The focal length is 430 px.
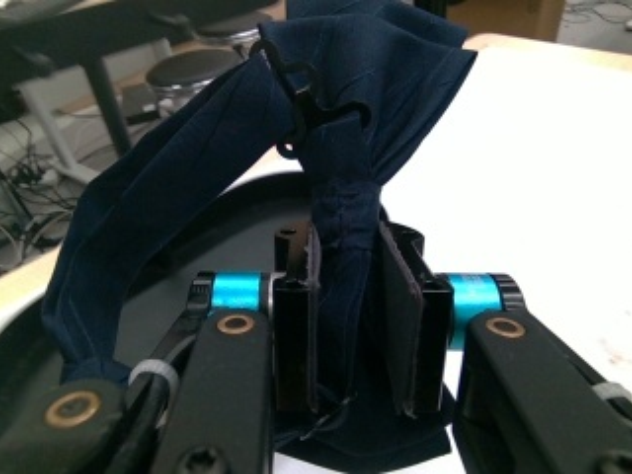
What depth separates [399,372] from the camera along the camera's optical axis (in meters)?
0.084

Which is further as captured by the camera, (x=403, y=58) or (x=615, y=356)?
(x=615, y=356)

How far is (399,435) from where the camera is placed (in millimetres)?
86

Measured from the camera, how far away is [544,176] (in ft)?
1.274

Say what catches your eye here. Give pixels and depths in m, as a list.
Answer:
- tray (4, 376): 0.269 m

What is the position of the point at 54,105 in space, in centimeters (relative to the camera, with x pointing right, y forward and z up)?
(-96.0, 153.6, 48.2)

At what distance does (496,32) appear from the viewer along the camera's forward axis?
6.470ft

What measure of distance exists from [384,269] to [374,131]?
3.1cm

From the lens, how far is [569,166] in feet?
1.301

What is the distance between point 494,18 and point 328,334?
2.262 meters

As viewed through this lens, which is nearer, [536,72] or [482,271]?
[482,271]

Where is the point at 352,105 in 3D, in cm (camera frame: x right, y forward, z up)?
(0.8, 9.2, 2.8)

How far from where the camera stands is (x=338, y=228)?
0.093 m

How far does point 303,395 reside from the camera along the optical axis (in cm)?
7.9

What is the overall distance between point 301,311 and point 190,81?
1.337m

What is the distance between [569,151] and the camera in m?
0.415

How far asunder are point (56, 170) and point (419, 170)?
180.3cm

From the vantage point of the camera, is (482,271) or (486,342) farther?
(482,271)
